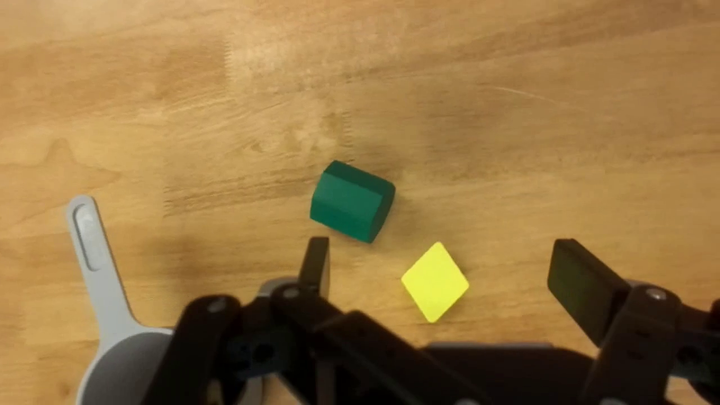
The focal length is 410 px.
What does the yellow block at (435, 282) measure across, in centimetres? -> 2.9 cm
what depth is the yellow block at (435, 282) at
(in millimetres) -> 213 mm
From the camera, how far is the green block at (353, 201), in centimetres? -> 22.3 cm
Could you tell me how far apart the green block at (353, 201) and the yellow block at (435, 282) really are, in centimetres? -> 6.1 cm
